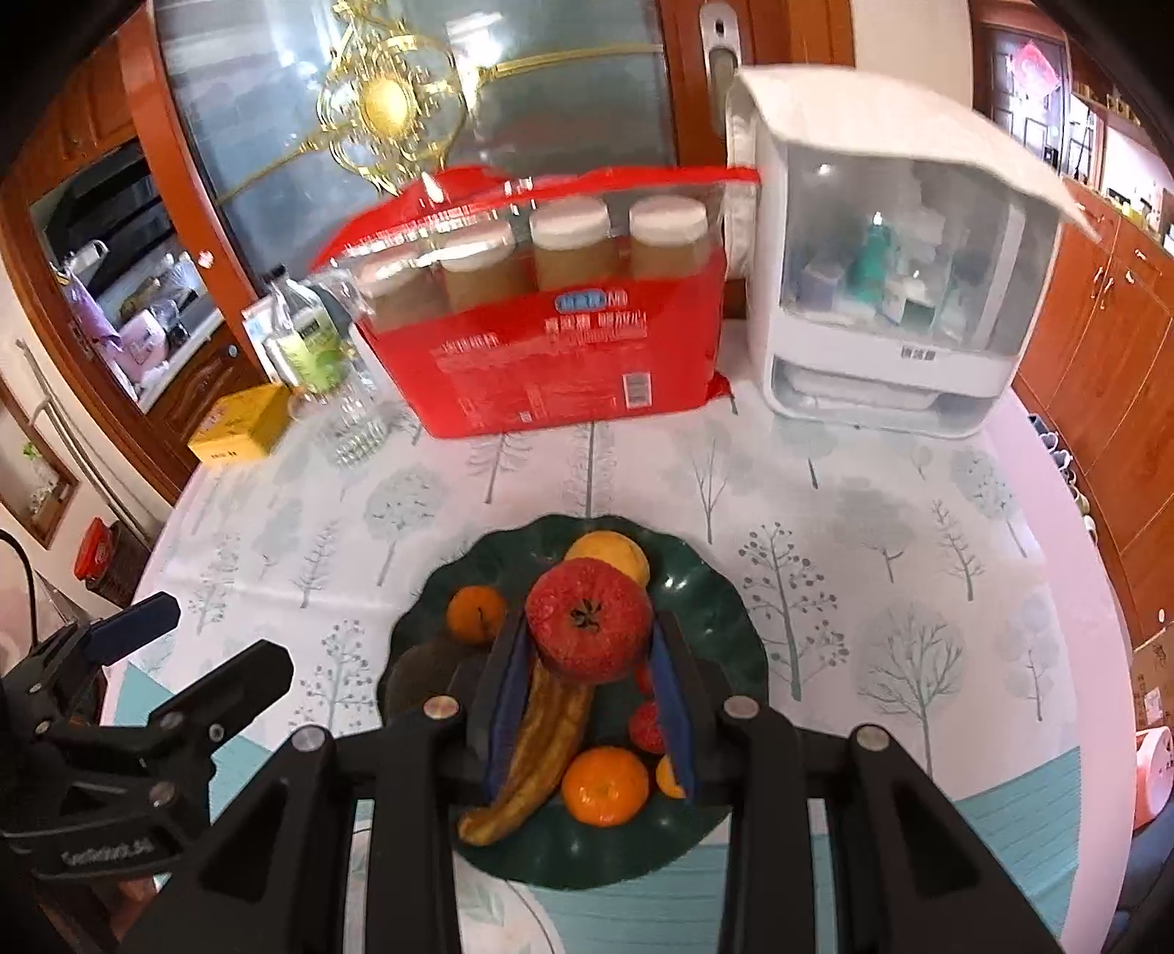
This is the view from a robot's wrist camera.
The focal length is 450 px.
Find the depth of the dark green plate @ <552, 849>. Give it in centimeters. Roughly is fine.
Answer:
Around 20 cm.
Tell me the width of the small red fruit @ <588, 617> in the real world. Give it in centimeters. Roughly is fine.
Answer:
Around 3 cm.
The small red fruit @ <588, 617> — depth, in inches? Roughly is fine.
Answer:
Around 4 in.
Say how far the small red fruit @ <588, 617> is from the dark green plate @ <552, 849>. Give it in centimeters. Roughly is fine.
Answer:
Around 19 cm.
